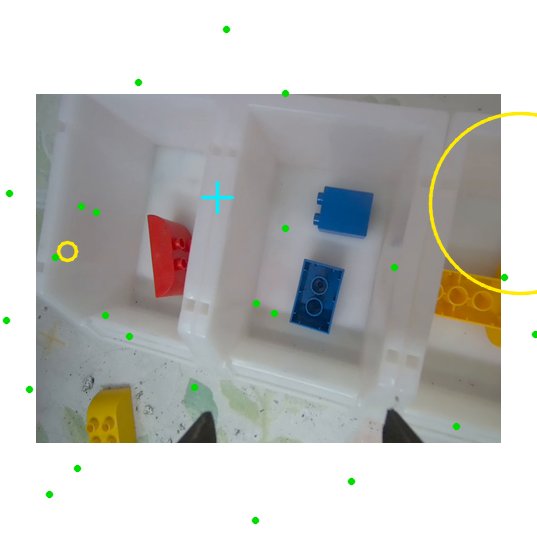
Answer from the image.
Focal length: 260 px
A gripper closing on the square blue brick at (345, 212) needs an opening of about 0.039 metres.
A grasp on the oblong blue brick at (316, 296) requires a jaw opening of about 0.032 metres.
